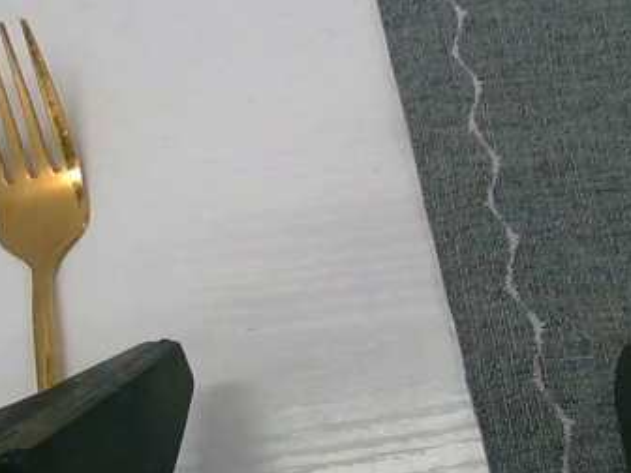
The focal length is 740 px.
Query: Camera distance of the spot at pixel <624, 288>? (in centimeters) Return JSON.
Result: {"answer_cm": 16.8}
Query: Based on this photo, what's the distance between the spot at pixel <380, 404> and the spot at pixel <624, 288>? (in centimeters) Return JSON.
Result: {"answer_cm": 6.5}
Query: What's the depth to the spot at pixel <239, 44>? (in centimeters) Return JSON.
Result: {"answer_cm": 21.4}
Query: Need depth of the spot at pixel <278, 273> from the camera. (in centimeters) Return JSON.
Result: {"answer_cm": 18.4}
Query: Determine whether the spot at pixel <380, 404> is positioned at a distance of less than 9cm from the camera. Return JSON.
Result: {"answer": false}
